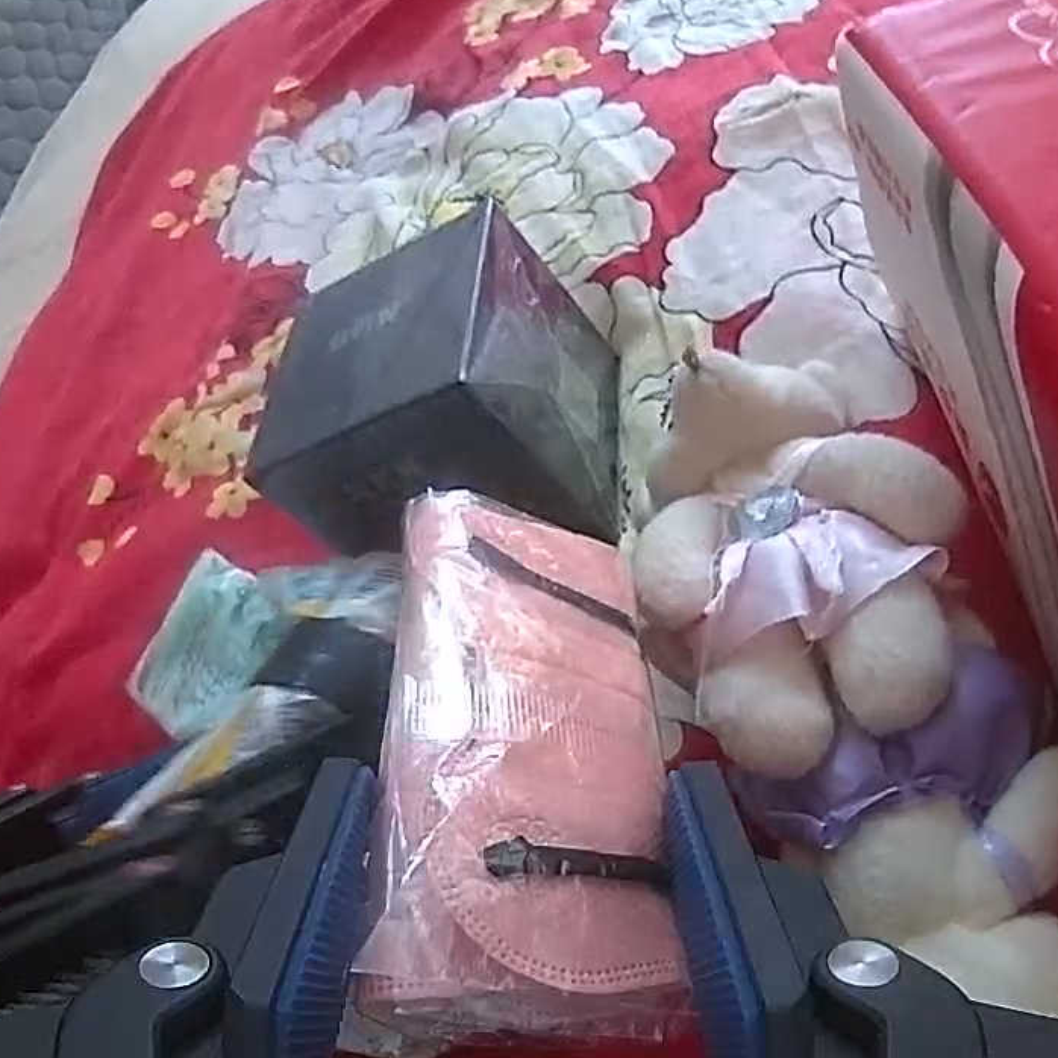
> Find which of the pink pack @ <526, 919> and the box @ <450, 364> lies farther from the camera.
The box is further.
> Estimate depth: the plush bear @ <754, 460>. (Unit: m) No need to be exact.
I'd estimate 0.20 m.
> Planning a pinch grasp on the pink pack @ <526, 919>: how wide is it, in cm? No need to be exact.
Just about 4 cm.
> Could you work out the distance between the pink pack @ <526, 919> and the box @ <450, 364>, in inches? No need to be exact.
Best guess: 5 in.
